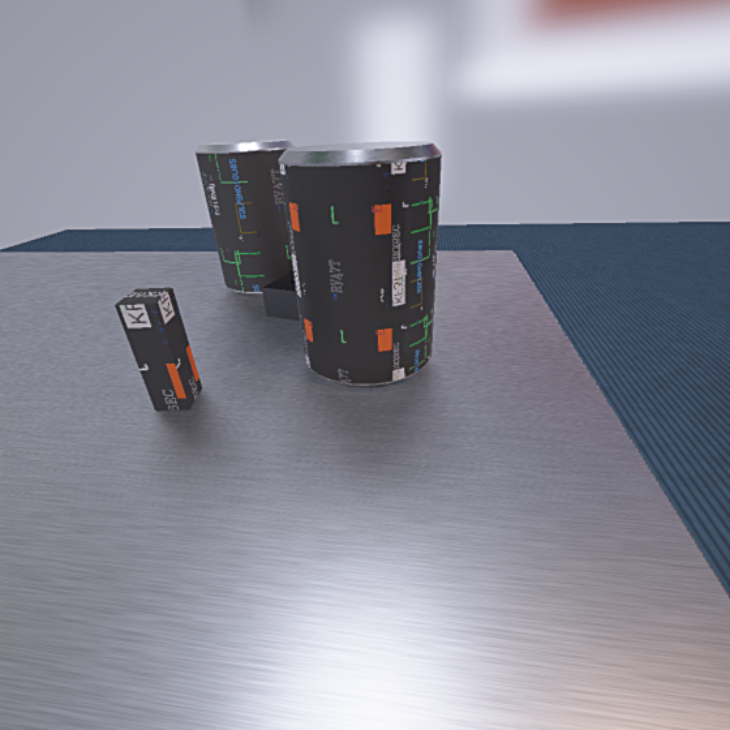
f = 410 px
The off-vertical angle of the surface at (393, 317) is 0 deg.
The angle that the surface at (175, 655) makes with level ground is 0 deg.
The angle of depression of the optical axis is 31 deg.
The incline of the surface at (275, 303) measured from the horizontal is 90 deg.
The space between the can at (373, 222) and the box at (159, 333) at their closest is 5.6 centimeters.
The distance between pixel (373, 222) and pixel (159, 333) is 10.5 centimeters.
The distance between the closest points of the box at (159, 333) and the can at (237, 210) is 13.2 centimeters.
